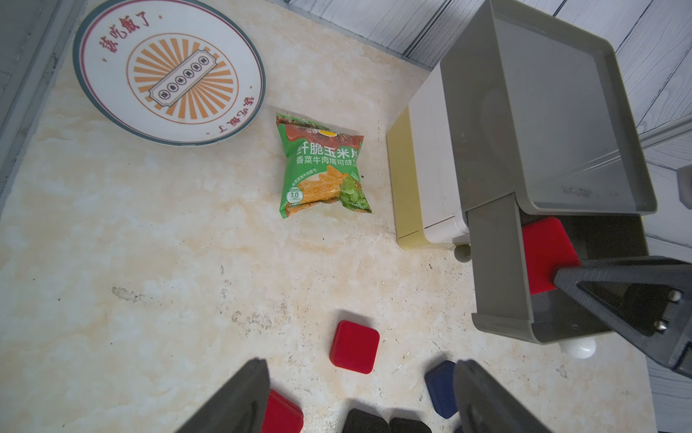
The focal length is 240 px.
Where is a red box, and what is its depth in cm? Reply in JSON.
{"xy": [356, 339], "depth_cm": 31.8}
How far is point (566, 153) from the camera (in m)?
0.23
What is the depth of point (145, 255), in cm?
27.4
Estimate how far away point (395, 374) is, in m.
0.35
